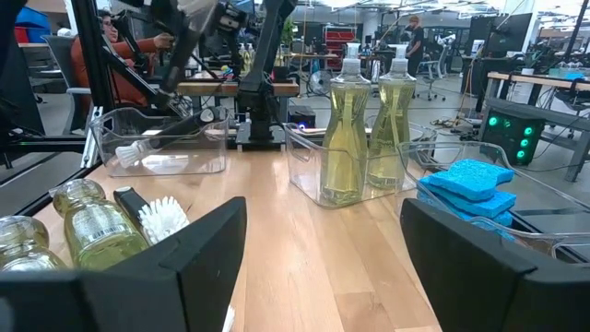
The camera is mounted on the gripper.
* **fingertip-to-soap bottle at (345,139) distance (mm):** 383
